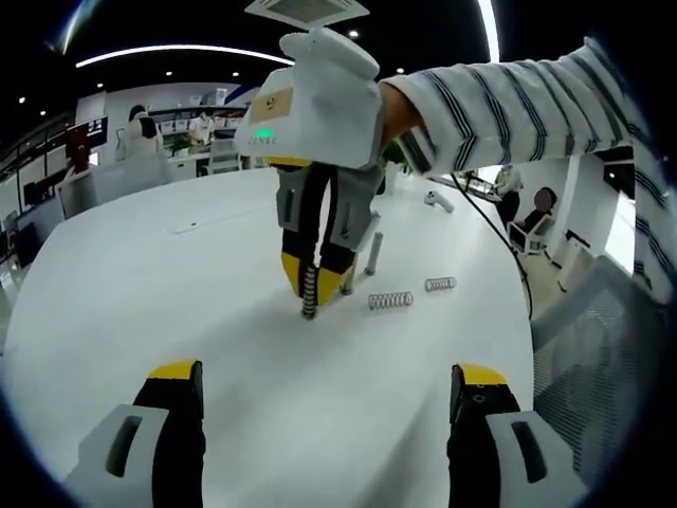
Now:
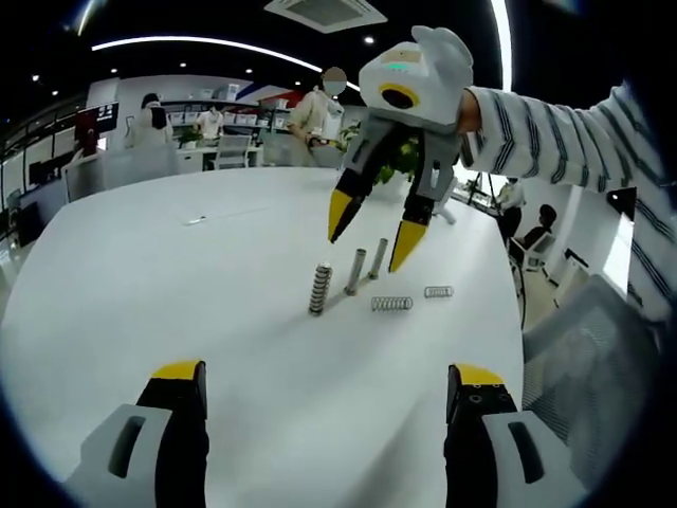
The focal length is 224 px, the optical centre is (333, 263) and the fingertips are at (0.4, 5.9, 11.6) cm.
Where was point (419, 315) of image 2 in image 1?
[420, 310]
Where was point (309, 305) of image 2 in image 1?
[302, 307]
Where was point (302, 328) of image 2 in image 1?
[295, 332]
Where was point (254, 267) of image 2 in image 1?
[245, 271]
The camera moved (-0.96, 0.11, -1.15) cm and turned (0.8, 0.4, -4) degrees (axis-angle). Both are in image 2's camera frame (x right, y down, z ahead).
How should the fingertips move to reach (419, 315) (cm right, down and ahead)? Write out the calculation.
Same point in image 1: (420, 310)
Lens distortion: small
Corrected for the turn = (420, 310) rotated by (-0.8, -0.4, 4) degrees = (415, 319)
Disparity in x = 415 - 419 = -4 px, too small to triangulate
Estimated depth ≈ 26.0 cm
Right of the camera ≈ 10.7 cm
Down from the camera ≈ 6.5 cm
From the fingertips = (right, down, depth) - fingertips = (10.7, 6.5, 26.0) - (0.4, 5.9, 11.6) = (10.3, 0.6, 14.4) cm
Would closing now pinch that exact spot? no
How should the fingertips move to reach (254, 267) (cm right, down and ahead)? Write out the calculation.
Same point in image 1: (245, 271)
Lens distortion: too large to triangulate
Estimated depth ≈ 28.5 cm
Right of the camera ≈ -10.5 cm
Down from the camera ≈ 0.5 cm
From the fingertips = (right, down, depth) - fingertips = (-10.5, 0.5, 28.5) - (0.4, 5.9, 11.6) = (-10.9, -5.4, 16.9) cm
Would closing now pinch that exact spot? no
